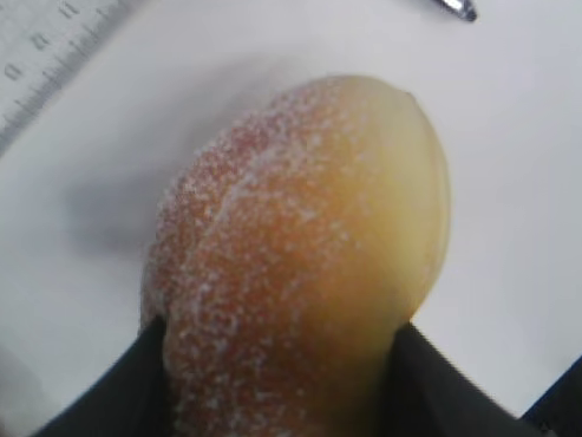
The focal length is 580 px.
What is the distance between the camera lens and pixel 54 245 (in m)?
0.132

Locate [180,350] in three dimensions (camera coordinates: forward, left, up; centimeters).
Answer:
(9.2, 1.8, -2.1)

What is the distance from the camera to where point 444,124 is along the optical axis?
5.48 inches

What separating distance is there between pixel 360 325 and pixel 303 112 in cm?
3.6

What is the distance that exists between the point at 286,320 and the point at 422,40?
0.073m

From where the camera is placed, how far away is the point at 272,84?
12.5cm

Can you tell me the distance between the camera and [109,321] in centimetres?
14.6

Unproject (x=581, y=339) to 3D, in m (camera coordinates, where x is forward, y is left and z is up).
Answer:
(0.187, -0.090, -0.037)

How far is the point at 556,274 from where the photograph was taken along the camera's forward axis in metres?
0.171

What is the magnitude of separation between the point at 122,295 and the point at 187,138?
44 millimetres

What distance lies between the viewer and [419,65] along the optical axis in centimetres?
13.0

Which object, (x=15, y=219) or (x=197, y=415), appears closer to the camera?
(x=197, y=415)

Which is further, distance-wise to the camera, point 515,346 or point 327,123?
point 515,346

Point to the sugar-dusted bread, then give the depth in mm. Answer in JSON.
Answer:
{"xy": [306, 269], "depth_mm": 88}

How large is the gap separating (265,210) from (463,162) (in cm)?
7.4

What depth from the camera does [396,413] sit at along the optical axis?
0.100 meters

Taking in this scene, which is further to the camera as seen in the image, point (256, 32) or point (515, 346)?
point (515, 346)

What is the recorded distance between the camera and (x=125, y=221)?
13.3 centimetres
